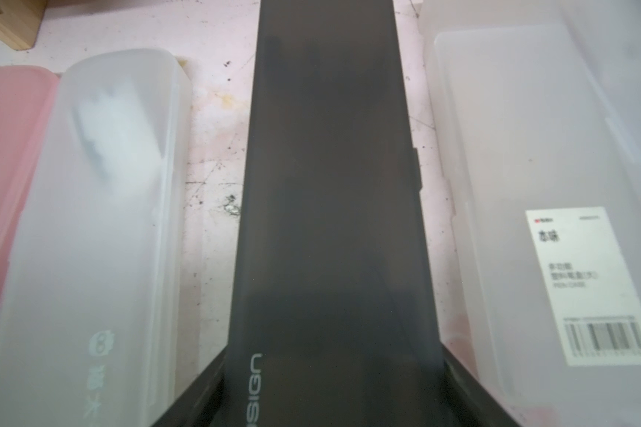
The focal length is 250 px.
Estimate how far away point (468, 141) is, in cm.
13.0
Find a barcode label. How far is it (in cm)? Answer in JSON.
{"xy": [597, 338], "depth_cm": 10.3}
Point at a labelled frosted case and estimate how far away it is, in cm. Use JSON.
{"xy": [110, 152], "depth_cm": 13.9}
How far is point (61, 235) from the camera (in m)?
0.14
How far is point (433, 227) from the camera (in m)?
0.13
